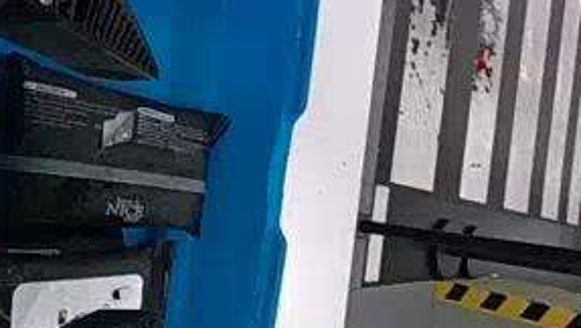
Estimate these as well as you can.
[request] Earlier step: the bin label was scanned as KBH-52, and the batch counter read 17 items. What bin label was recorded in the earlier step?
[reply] The recorded bin label was KBH-52.
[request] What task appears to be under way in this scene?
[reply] Picking or sorting packaged items
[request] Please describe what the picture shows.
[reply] Several dark packages lie on a blue surface with a white edge at the left, while grey and white stripes, a black bar and yellow-and-black hazard marking are visible at the right.
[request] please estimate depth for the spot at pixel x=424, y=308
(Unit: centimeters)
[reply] approximately 220 cm
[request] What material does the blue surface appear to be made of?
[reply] The blue surface appears to be made of plastic.
